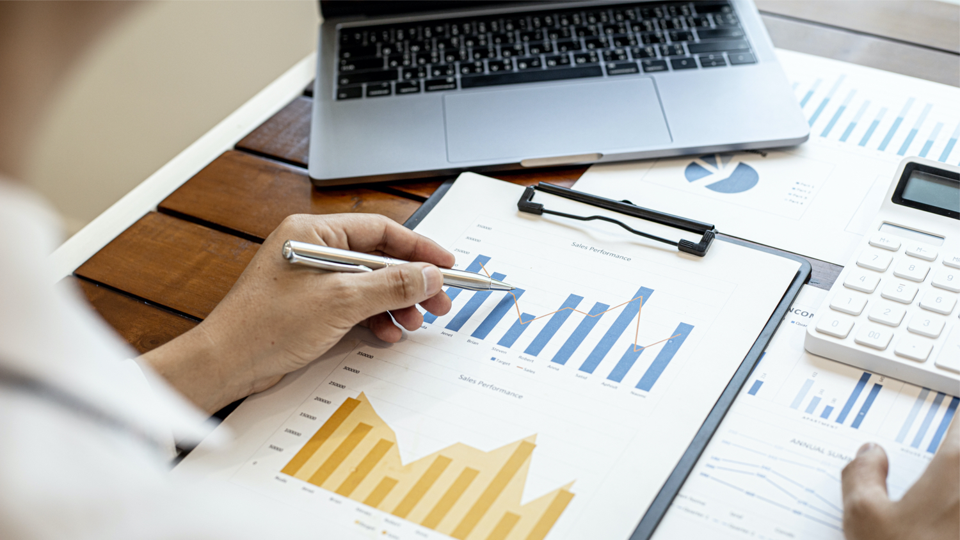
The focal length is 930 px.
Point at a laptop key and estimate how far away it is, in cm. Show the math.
Location: (530, 76)
Edges: (460, 82), (602, 70)
Size in pixels = √((602 − 460)² + (82 − 70)²) = 143 px
Actual size ≈ 9.5 cm
Depth = focal length × actual size / size in pixels = 930 × 9.5 / 143 = 61.8 cm
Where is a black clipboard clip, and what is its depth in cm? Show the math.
Location: (622, 209)
Edges: (524, 192), (712, 238)
Size in pixels = √((712 − 524)² + (238 − 192)²) = 194 px
Actual size ≈ 11.3 cm
Depth = focal length × actual size / size in pixels = 930 × 11.3 / 194 = 54.2 cm
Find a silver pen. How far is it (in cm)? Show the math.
Location: (377, 263)
Edges: (283, 249), (514, 288)
Size in pixels = √((514 − 283)² + (288 − 249)²) = 234 px
Actual size ≈ 12.0 cm
Depth = focal length × actual size / size in pixels = 930 × 12.0 / 234 = 47.7 cm
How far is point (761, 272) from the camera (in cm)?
50.5
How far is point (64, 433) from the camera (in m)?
0.279
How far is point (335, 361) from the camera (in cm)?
48.6
